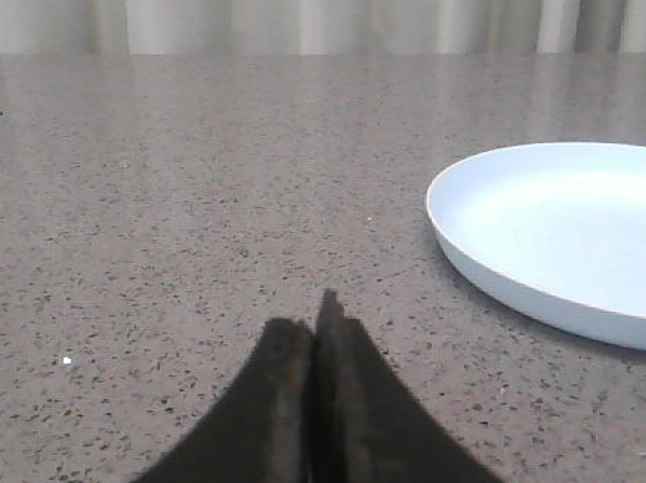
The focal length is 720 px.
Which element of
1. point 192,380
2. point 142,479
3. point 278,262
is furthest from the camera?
point 278,262

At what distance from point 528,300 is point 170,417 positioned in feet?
0.446

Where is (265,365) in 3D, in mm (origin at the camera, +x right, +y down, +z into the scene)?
(-8, 17, 102)

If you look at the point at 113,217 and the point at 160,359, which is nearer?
the point at 160,359

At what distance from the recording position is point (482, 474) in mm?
76

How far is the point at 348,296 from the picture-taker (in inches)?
11.88

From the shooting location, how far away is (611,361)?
263 mm

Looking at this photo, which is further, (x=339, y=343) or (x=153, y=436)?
(x=153, y=436)

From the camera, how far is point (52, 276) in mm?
317

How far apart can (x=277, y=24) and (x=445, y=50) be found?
0.172m

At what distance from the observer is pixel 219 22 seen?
0.726 meters

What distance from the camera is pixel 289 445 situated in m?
0.081

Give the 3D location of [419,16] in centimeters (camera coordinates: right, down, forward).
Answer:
(9.7, -22.6, 72.0)

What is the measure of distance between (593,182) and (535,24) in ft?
1.227

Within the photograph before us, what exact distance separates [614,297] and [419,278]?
0.261ft

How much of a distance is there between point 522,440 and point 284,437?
163 mm

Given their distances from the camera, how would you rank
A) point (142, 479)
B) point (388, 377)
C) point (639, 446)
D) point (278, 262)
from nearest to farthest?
point (142, 479) → point (388, 377) → point (639, 446) → point (278, 262)

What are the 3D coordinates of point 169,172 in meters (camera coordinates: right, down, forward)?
(-0.091, -0.041, 0.429)

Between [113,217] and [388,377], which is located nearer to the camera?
[388,377]

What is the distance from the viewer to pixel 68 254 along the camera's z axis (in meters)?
0.335

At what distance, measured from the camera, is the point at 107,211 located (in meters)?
0.377

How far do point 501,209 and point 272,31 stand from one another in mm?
425

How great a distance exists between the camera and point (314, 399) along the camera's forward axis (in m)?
0.107
